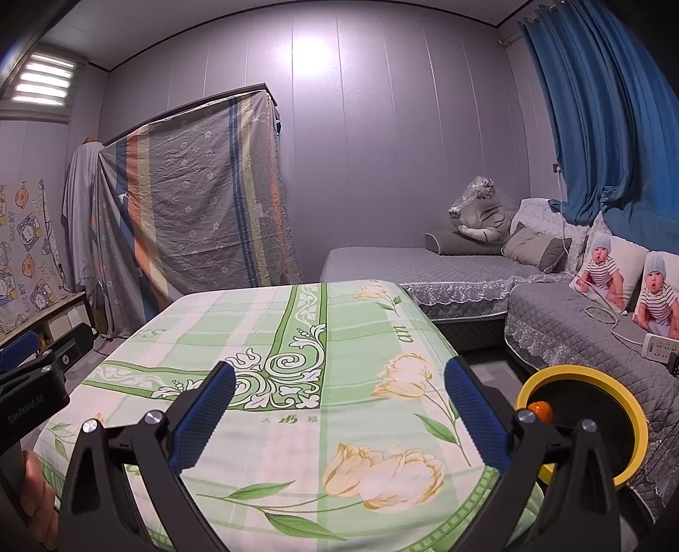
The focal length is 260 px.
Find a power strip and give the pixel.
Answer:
(659,349)

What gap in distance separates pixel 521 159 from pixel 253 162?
2.31m

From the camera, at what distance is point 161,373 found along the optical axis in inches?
14.04

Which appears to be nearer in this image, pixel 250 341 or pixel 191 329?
pixel 250 341

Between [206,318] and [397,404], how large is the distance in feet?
1.62

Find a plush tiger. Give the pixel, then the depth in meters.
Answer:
(481, 209), 1.711 meters

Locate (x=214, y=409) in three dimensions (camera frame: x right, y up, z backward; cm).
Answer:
(-4.9, -4.7, -8.6)

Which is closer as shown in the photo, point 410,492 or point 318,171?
point 410,492

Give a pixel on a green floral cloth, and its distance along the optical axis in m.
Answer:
[296, 339], 0.474 m

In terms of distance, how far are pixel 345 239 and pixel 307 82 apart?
136.5cm

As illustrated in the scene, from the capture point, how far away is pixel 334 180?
1863mm

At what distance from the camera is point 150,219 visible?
4.492ft

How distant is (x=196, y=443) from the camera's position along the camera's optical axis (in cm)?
6.7

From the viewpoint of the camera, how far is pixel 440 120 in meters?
1.71

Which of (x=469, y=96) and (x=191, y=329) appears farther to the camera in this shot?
(x=469, y=96)

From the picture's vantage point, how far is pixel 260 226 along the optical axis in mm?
1443

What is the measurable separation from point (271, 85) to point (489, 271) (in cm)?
211.3

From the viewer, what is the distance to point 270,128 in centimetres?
132.1

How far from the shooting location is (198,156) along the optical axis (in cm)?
128.1

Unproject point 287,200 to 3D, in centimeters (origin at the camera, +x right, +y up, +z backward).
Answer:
(-40.3, 68.6, -189.8)
